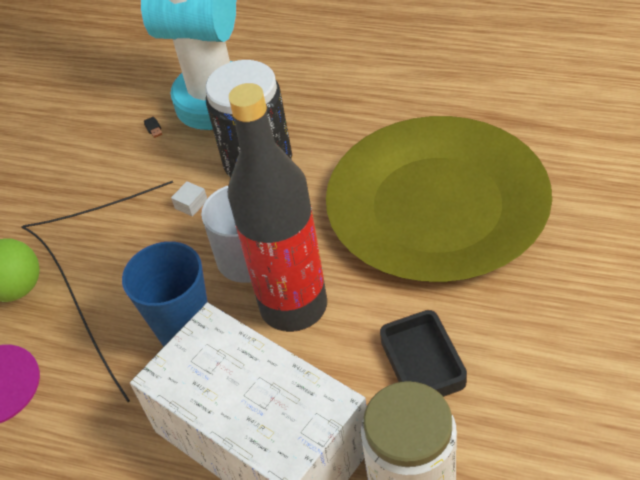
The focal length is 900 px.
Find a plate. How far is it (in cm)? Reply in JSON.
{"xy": [439, 198], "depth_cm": 105.6}
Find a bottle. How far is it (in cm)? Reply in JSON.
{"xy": [274, 220], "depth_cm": 82.4}
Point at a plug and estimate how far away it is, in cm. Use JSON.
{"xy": [153, 126], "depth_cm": 118.9}
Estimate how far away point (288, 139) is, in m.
1.10
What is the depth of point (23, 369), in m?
0.96
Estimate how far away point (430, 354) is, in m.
0.92
